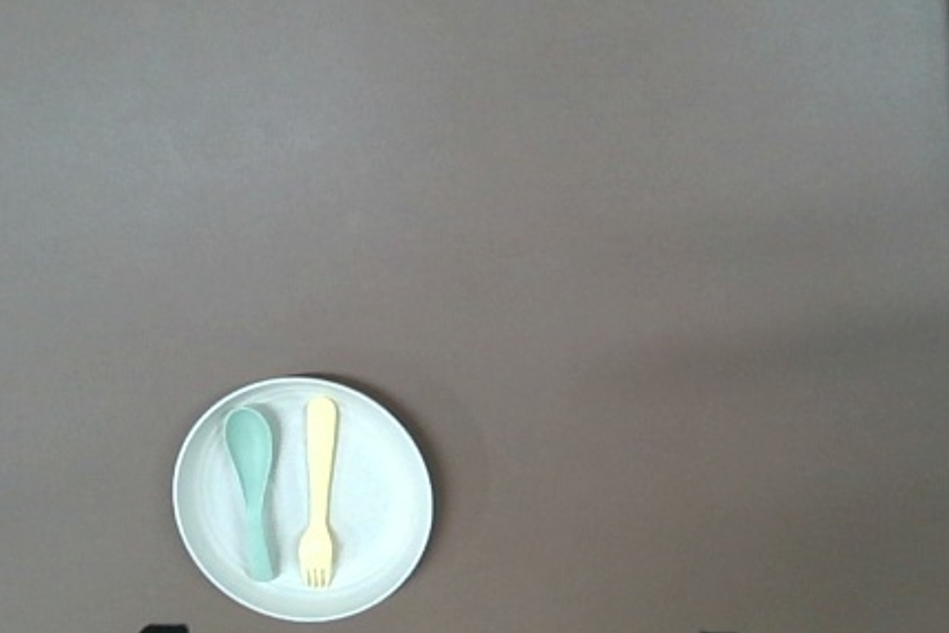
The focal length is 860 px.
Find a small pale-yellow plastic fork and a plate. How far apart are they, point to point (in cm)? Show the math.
Small pale-yellow plastic fork: at (313, 547), depth ~ 67.8 cm
Plate: at (383, 496), depth ~ 67.4 cm
Offset in the image plane ~ 7.0 cm
Depth offset = 67.8 - 67.4 = 0.4 cm
Total distance = sqrt(offset in the image plane**2 + depth offset**2) = sqrt(7.0**2 + 0.4**2) = 7.0 cm
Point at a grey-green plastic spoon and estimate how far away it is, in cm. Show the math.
Position in the image: (244, 430)
Edges: (243, 407), (271, 578)
Apparent size = sqrt((271 - 243)**2 + (578 - 407)**2) = 173 px
Real size ~ 14.1 cm
Distance = focal length * real size / apparent size = 860 * 14.1 / 173 = 70.1 cm
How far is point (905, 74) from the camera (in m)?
0.607
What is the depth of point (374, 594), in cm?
67.8
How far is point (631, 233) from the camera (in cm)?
63.2
